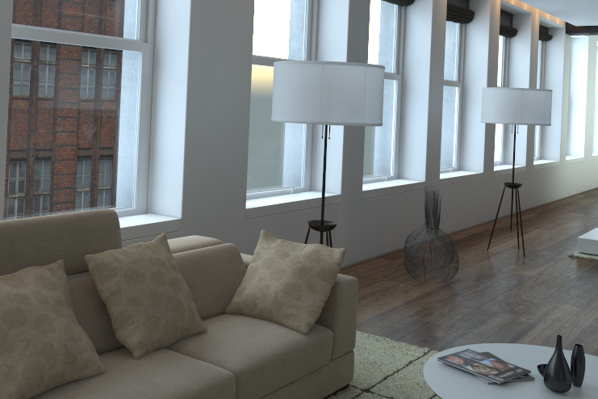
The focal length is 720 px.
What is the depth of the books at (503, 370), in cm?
298.0
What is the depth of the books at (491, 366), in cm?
297.2
